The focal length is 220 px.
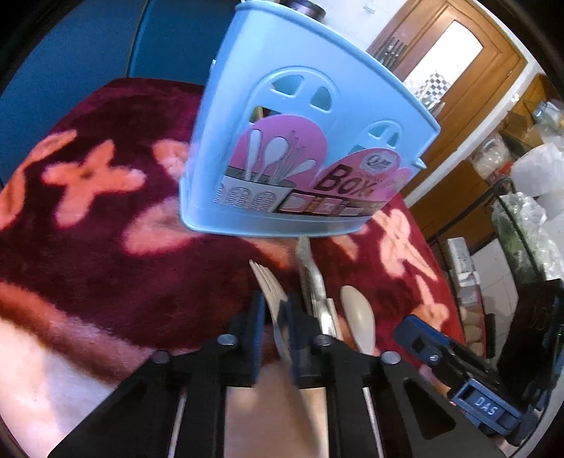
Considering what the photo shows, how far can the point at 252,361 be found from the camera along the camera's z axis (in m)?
0.070

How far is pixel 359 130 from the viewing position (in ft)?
0.327

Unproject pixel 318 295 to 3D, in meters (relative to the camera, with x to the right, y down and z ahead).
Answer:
(0.027, 0.036, 0.140)

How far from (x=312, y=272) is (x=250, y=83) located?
0.393 feet

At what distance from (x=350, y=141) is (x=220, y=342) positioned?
0.380 feet

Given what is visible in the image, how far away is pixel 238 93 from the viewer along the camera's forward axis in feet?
0.243

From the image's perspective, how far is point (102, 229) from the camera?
0.104 metres

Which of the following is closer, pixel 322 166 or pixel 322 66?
pixel 322 66

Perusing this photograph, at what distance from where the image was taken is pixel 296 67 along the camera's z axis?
0.067 metres

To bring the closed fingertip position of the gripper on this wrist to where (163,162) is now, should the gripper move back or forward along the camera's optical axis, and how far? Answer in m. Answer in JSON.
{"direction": "forward", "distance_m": 0.030}

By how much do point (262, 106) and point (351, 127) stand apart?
4.7 centimetres

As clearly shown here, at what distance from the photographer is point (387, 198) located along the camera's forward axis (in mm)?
184

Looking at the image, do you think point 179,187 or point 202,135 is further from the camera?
point 179,187

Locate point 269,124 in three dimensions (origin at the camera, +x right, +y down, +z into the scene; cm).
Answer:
(-0.3, -5.3, 8.8)

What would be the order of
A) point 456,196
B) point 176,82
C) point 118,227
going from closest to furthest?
1. point 118,227
2. point 176,82
3. point 456,196

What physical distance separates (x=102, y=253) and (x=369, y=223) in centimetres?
26.2

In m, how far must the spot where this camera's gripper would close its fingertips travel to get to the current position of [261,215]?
0.055

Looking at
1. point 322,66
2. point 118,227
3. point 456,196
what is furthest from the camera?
point 456,196

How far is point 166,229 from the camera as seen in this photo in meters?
0.129

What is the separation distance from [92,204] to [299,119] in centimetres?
14.4

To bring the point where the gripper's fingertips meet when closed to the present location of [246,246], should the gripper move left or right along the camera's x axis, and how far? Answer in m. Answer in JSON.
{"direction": "left", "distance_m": 0.021}

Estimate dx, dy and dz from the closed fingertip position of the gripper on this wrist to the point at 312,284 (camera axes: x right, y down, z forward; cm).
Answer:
(2.4, -0.6, 1.3)

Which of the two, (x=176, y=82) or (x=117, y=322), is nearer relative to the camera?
(x=117, y=322)

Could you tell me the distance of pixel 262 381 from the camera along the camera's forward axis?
0.323ft

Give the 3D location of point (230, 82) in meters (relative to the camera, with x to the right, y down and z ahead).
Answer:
(-0.020, -0.066, 0.071)

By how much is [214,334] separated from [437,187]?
5.094ft

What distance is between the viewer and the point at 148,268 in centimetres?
10.7
